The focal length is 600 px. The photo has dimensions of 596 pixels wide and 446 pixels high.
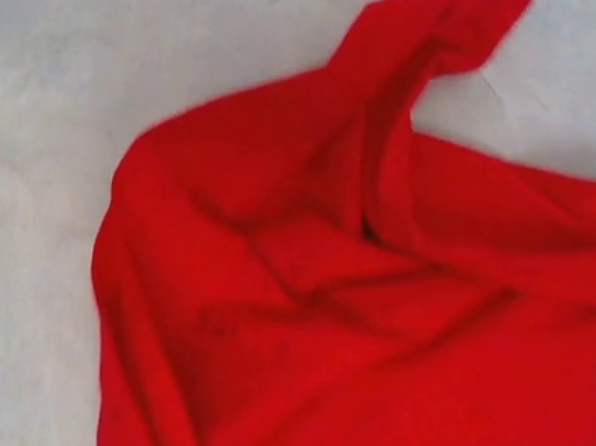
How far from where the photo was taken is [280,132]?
0.23m

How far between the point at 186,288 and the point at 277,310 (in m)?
0.04

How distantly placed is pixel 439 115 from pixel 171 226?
4.47 inches

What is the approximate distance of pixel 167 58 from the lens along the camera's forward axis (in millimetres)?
237

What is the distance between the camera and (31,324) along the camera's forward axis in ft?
0.71

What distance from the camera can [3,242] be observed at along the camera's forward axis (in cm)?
22.0

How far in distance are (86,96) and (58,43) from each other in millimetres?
25

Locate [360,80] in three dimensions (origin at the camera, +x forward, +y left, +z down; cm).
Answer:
(24.0, -2.4, -5.5)

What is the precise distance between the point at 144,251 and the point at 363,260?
0.08 meters

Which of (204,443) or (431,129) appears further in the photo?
(431,129)

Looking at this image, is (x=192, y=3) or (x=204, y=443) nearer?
(x=204, y=443)

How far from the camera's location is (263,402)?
21.5 cm

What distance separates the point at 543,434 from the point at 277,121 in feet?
0.50

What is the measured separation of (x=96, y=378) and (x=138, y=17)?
14.4 cm

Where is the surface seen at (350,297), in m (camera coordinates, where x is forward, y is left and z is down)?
(0.224, -0.019, 0.028)

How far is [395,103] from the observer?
0.23 metres

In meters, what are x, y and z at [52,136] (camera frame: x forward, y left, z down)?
(0.228, 0.097, -0.034)

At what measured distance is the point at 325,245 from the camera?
22.7 centimetres

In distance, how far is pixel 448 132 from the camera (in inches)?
9.61

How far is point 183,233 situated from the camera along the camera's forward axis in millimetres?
223
